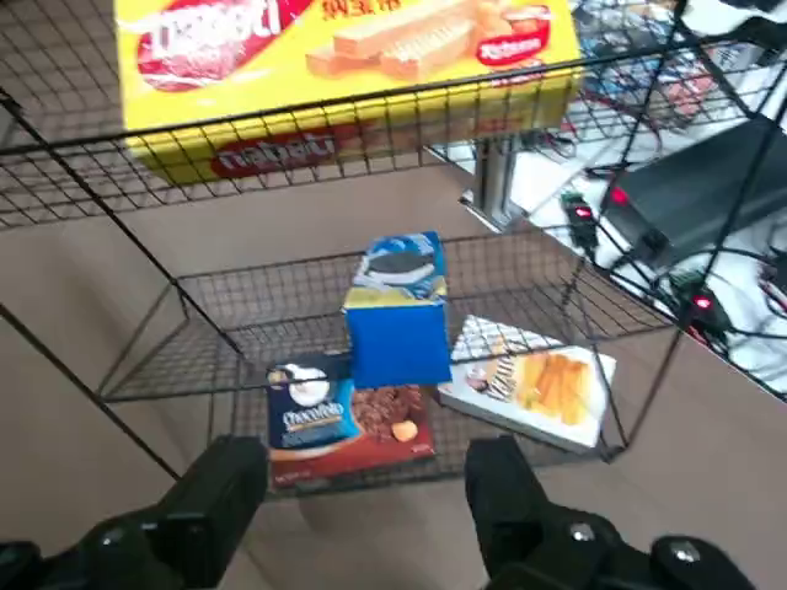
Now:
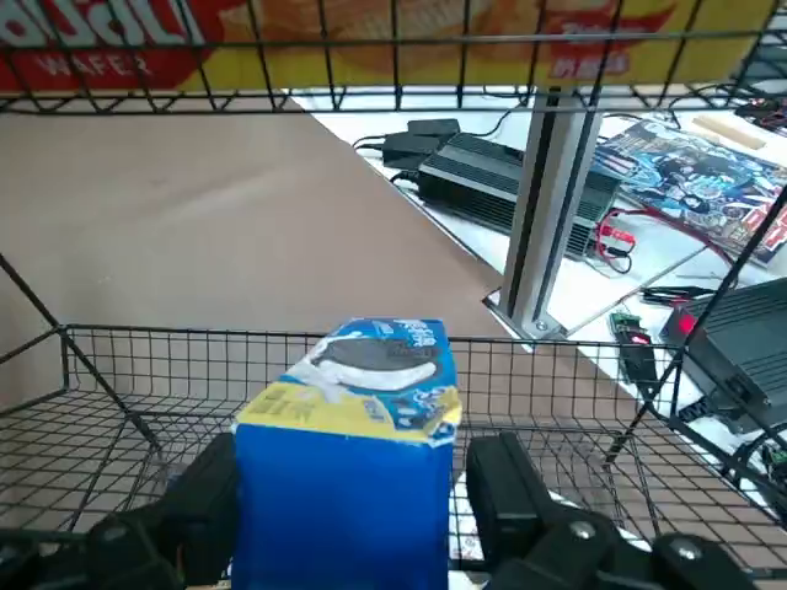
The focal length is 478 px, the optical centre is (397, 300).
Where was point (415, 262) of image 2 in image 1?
[399, 176]
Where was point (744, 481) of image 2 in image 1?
[657, 301]
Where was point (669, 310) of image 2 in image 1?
[606, 183]
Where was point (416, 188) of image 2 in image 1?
hidden
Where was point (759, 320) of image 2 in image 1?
[668, 183]
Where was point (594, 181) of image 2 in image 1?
hidden
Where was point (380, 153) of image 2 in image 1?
hidden
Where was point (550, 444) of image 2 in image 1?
[522, 300]
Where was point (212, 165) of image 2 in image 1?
hidden
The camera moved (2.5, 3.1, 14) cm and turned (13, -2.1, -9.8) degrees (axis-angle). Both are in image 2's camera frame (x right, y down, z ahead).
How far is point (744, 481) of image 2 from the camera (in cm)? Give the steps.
Same point in image 1: (657, 301)
Lens distortion: small
Without the rotation = (657, 301) rotated by (-13, 2.1, 9.8) degrees = (677, 461)
Parallax in x = 677 - 744 = -67 px
Pixels from centre = 677 - 397 = 280 px
Depth = (focal length * move right - pixels from centre * move ahead) / parallax = (478 * 2.5 - 280 * 14) / (-67) = (1195 - 3920) / (-67) = -2725 / (-67) = 40.7 cm
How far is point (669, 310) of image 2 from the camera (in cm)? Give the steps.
Same point in image 1: (606, 183)
Lens distortion: small
Without the rotation = (606, 183) rotated by (-13, 2.1, 9.8) degrees = (630, 330)
Parallax in x = 630 - 669 = -39 px
Pixels from centre = 630 - 397 = 233 px
Depth = (focal length * move right - pixels from centre * move ahead) / parallax = (478 * 2.5 - 233 * 14) / (-39) = (1195 - 3262) / (-39) = -2067 / (-39) = 53.0 cm
